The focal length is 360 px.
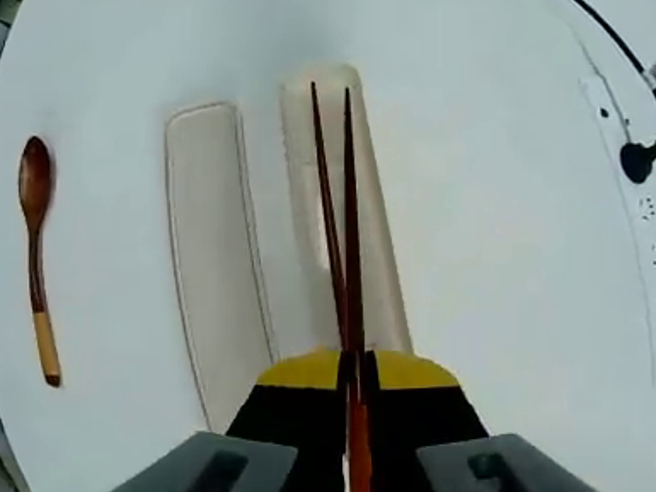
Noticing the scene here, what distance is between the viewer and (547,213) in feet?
0.735

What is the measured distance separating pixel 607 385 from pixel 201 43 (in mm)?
421

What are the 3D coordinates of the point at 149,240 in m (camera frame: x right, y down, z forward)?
(-0.116, 0.000, 0.214)

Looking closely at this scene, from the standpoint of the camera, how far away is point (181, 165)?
8.63 inches

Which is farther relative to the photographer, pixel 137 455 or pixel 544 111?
pixel 544 111

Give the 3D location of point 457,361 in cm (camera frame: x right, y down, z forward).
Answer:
(8.0, 7.6, 21.0)

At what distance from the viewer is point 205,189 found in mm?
218

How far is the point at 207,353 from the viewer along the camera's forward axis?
20.6 cm

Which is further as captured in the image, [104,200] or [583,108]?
[583,108]

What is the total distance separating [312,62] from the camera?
232mm

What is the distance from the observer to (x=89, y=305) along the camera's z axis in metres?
0.207

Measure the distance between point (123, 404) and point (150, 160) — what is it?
16.9cm

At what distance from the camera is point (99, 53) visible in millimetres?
230

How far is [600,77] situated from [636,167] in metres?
0.097

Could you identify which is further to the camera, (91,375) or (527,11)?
(527,11)

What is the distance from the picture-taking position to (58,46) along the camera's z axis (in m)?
0.230

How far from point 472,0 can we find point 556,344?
0.965 ft

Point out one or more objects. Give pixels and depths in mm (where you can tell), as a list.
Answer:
- wooden spoon [36, 186]
- open case [307, 201]: 216 mm
